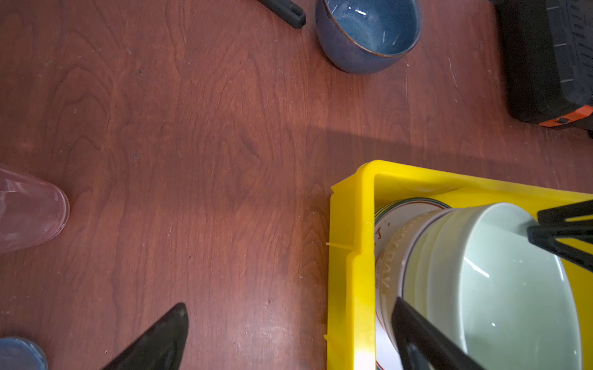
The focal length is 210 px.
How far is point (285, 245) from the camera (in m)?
0.25
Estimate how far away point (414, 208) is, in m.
0.24
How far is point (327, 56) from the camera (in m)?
0.29
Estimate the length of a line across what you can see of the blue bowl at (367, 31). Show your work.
True span ≈ 13.4 cm
Edges: (317, 36), (419, 36)
Span in the image = 419 - 317 = 102 px
